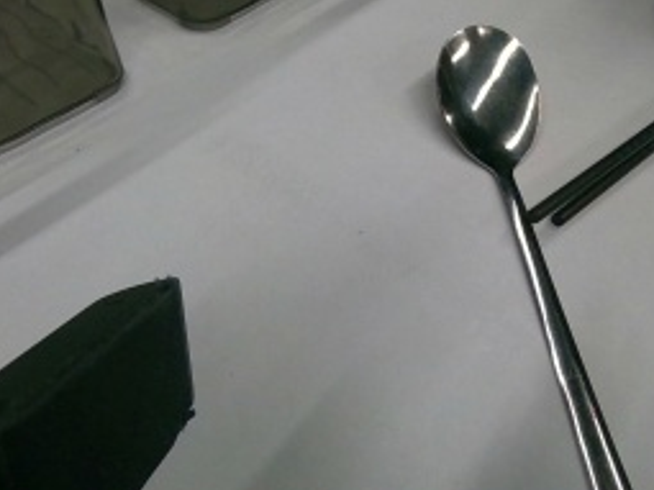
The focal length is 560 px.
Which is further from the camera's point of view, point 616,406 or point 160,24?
point 160,24

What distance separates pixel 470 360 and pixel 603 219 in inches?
2.67

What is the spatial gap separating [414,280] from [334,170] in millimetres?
45

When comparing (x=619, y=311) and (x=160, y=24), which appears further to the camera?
(x=160, y=24)

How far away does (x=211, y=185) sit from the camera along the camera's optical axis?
170mm

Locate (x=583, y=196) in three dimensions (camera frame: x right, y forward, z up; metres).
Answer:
(0.081, 0.167, 0.016)

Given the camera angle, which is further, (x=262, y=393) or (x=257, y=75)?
(x=257, y=75)

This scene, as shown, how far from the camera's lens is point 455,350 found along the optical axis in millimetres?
138

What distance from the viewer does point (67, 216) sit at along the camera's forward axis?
0.534ft

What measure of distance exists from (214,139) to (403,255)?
7.1 cm

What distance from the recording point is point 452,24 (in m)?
0.222

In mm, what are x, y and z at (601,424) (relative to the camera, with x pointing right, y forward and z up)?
(66, 125, -43)

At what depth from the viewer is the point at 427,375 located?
0.134 meters

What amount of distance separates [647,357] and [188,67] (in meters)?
0.172

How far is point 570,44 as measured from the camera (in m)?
0.216

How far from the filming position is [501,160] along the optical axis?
0.564ft

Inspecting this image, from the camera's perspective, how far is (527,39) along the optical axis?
21.7cm

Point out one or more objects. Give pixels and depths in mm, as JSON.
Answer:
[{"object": "long steel spoon", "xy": [534, 273], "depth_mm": 151}]
